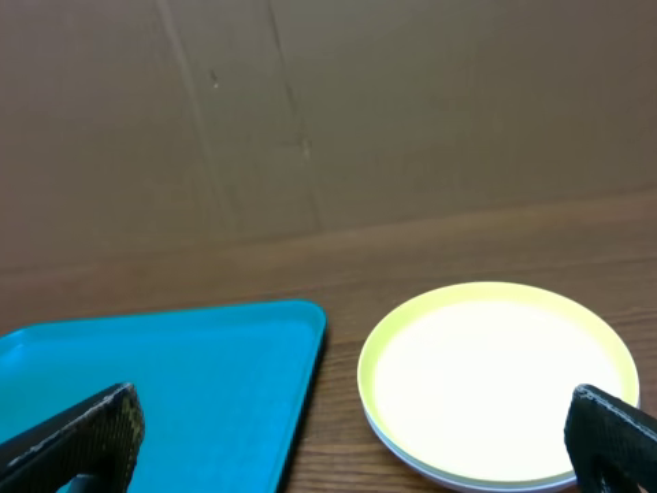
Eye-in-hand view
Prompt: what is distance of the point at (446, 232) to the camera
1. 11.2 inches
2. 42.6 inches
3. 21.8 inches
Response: 3

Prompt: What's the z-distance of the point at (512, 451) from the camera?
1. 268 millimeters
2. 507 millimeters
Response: 1

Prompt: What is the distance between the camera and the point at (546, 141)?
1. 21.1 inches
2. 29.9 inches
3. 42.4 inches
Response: 1

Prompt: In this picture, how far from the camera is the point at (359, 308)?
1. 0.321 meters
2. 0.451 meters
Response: 2

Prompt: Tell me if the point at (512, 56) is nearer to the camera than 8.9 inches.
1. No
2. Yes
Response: 1

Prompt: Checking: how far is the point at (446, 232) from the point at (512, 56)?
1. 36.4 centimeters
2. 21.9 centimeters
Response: 2

